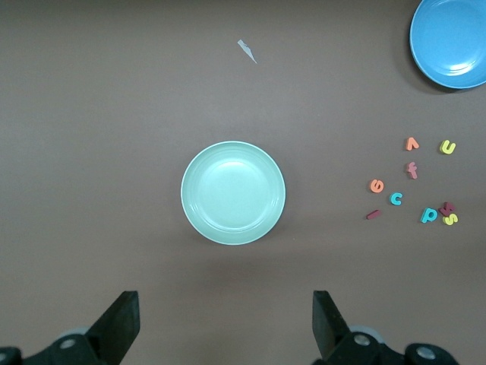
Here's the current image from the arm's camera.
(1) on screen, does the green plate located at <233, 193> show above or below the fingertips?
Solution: In the picture, the green plate located at <233, 193> is above the fingertips.
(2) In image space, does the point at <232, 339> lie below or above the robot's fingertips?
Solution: In the photo, the point at <232, 339> is below the robot's fingertips.
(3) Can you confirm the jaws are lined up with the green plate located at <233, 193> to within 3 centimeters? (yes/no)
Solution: Yes
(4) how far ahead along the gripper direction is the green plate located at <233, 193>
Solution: Still 412 millimeters.
